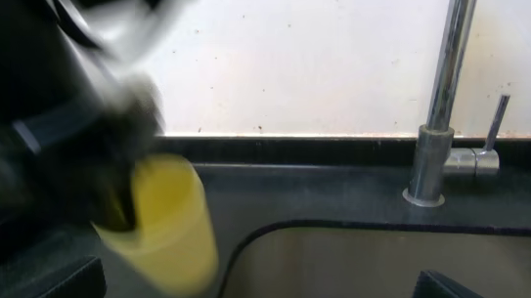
The side offset from the fingertips to the faucet located at (432, 136) works out to 19 cm to the right.
The forward offset of the yellow cup located at (170, 229) from the gripper's fingertips along the tool axis is 11 cm.
To line the gripper up with the yellow cup located at (170, 229), it needs to move 6 cm to the left.
Measured along the approach axis, the fingertips are short of the faucet located at (432, 136) by 26 cm.
